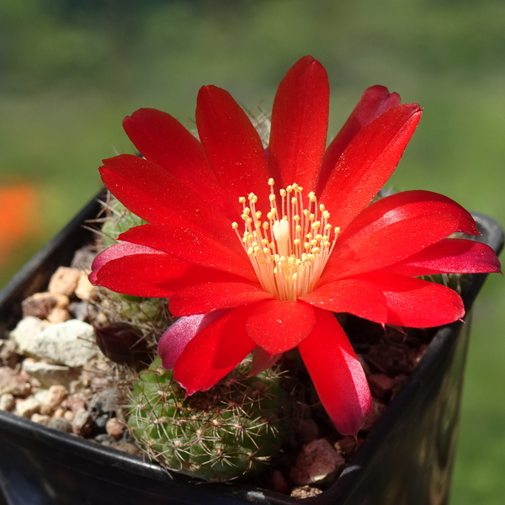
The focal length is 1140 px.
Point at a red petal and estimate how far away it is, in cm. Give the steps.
Location: (149, 272)
Endpoints: (93, 267), (241, 279)
Size in the image = sqrt((241 - 93)**2 + (279 - 267)**2) = 148 px
True size ~ 1.5 cm
Distance = focal length * true size / size in the image = 1140 * 1.5 / 148 = 11.6 cm
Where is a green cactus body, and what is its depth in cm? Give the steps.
Location: (210, 422)
Endpoints: (130, 417), (286, 427)
Size in the image = sqrt((286 - 130)**2 + (427 - 417)**2) = 156 px
True size ~ 1.6 cm
Distance = focal length * true size / size in the image = 1140 * 1.6 / 156 = 11.7 cm
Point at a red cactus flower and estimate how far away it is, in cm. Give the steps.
Location: (282, 235)
Endpoints: (103, 181), (497, 268)
Size in the image = sqrt((497 - 103)**2 + (268 - 181)**2) = 403 px
True size ~ 4.2 cm
Distance = focal length * true size / size in the image = 1140 * 4.2 / 403 = 11.9 cm
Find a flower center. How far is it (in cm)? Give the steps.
Location: (287, 241)
Endpoints: (273, 179), (295, 299)
Size in the image = sqrt((295 - 273)**2 + (299 - 179)**2) = 122 px
True size ~ 1.4 cm
Distance = focal length * true size / size in the image = 1140 * 1.4 / 122 = 13.1 cm
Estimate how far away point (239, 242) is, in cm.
12.9
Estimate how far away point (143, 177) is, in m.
0.118
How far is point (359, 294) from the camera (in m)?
0.112
